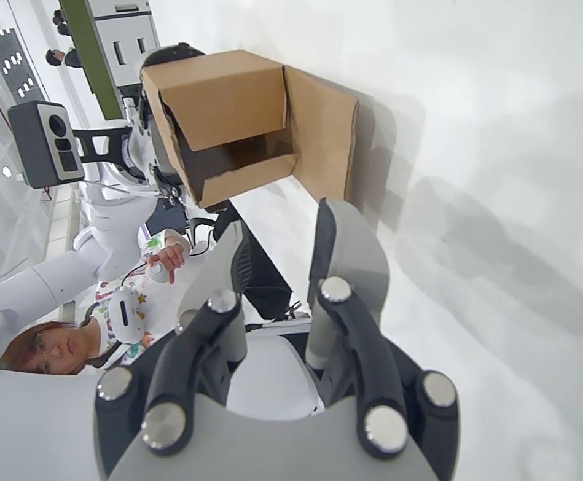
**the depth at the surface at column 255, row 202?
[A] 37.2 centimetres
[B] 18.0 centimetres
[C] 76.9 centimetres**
[A] 37.2 centimetres

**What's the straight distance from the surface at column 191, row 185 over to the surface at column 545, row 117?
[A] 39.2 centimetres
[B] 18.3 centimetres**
[B] 18.3 centimetres

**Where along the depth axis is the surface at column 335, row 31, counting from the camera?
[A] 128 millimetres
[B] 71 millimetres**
[A] 128 millimetres

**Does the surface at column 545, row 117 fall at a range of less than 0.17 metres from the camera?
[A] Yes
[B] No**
[A] Yes

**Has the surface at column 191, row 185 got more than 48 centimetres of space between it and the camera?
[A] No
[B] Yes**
[A] No

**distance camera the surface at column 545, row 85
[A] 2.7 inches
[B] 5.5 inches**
[A] 2.7 inches

